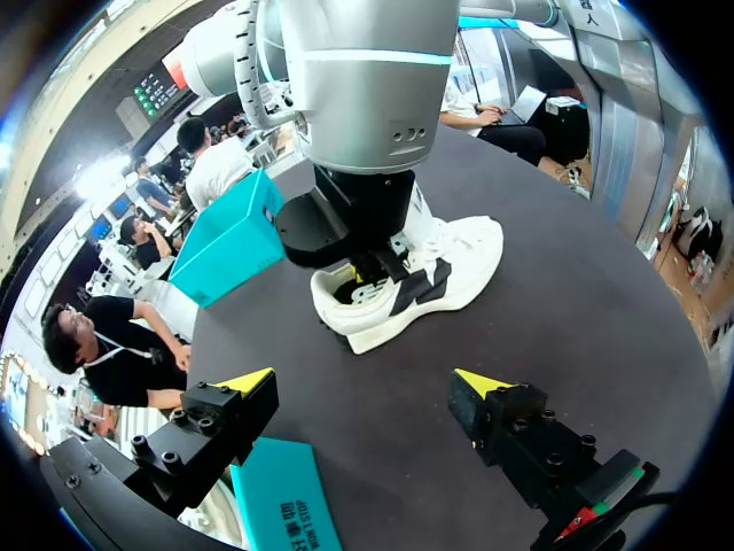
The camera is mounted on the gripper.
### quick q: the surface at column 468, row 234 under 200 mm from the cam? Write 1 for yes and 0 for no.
0

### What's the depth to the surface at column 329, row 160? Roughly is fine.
129 mm from the camera.

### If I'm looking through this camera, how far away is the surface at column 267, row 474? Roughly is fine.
It's roughly 173 mm from the lens.

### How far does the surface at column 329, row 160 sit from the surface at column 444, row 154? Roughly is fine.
It's about 587 mm.

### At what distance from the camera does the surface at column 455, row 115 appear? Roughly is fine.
Close to 964 mm.

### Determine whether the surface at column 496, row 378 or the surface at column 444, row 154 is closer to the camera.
The surface at column 496, row 378, by the look of it.

